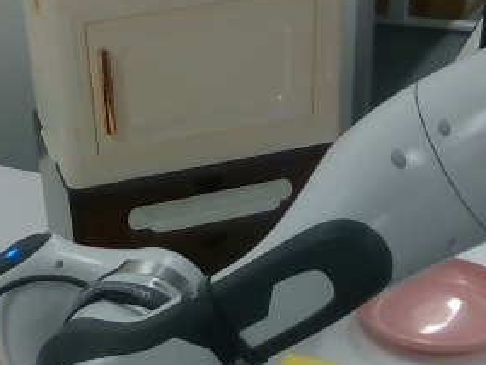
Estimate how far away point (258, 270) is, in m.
0.634
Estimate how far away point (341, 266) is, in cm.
62.0
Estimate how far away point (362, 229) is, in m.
0.618
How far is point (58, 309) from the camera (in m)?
0.782
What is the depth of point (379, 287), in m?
0.632
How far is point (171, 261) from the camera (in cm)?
77.2
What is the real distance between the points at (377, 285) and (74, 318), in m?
0.209
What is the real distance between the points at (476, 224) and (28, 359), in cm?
34.3
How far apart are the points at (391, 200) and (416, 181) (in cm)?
1.8
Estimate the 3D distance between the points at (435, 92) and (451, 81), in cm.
1.1
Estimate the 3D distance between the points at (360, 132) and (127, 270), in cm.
20.1
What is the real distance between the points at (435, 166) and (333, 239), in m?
0.073
